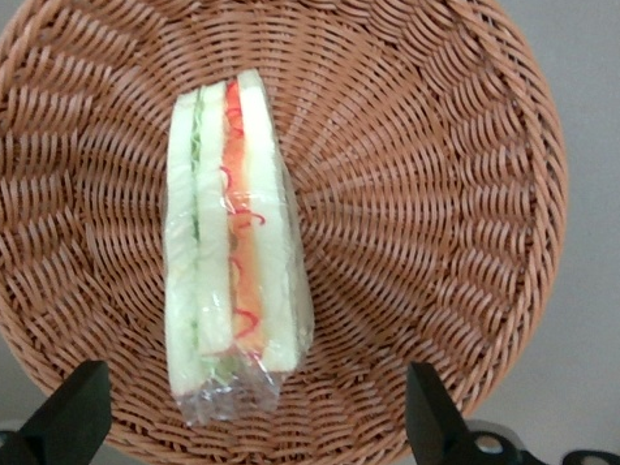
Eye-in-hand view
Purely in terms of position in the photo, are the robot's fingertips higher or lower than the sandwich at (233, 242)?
lower
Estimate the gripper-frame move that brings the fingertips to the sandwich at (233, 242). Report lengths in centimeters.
1.4 centimeters to the left, 3.2 centimeters up, 4.4 centimeters forward
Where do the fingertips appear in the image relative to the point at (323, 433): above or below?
above
